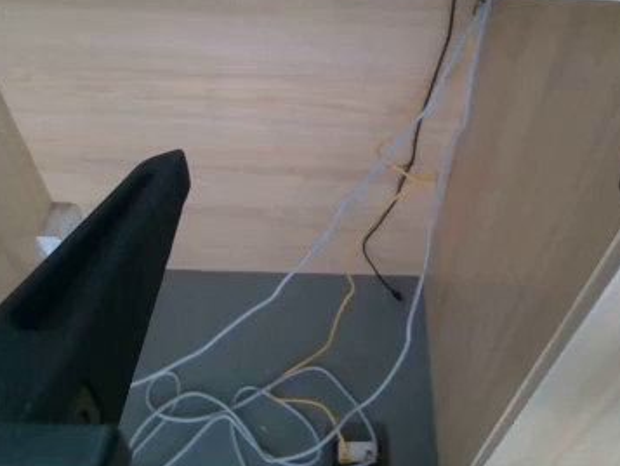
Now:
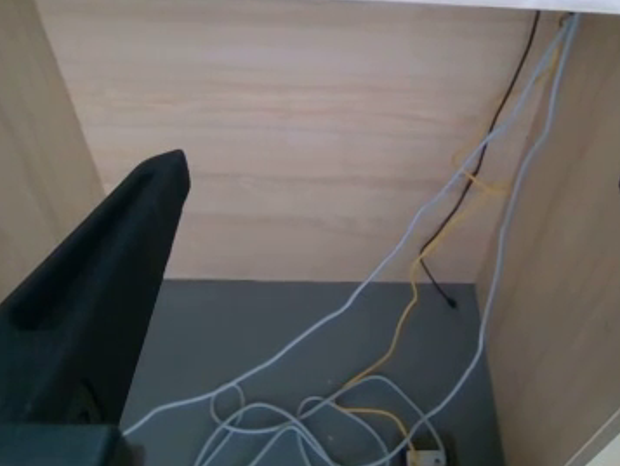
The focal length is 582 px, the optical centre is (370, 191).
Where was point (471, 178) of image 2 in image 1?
[401, 169]
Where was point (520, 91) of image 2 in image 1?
[445, 81]
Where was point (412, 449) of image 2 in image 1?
[342, 440]
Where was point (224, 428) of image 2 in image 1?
[157, 416]
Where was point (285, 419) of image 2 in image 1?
[219, 409]
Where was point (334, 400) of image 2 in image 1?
[269, 390]
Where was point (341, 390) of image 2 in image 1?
[277, 380]
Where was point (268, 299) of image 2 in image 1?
[212, 289]
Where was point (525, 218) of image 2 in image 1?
[455, 209]
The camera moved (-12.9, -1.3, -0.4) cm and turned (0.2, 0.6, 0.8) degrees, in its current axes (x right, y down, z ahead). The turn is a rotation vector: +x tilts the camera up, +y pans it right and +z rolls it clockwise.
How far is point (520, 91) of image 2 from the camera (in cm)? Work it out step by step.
Same point in image 1: (445, 81)
Lens distortion: small
Without the rotation = (445, 81) rotated by (-0.2, -0.6, -0.8) degrees = (437, 82)
Parallax in x = 437 - 520 = -83 px
Pixels from centre = 437 - 370 = 67 px
Depth = (focal length * move right - pixels from centre * move ahead) / parallax = (582 * (-12.9) - 67 * (-0.4)) / (-83) = (-7507.8 - (-26.8)) / (-83) = -7481 / (-83) = 90.1 cm
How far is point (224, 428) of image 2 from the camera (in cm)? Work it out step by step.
Same point in image 1: (157, 416)
Lens distortion: small
Without the rotation = (157, 416) rotated by (-0.2, -0.6, -0.8) degrees = (153, 422)
Parallax in x = 153 - 224 = -71 px
Pixels from centre = 153 - 370 = -217 px
Depth = (focal length * move right - pixels from centre * move ahead) / parallax = (582 * (-12.9) - (-217) * (-0.4)) / (-71) = (-7507.8 - 86.8) / (-71) = -7594.6 / (-71) = 107.0 cm
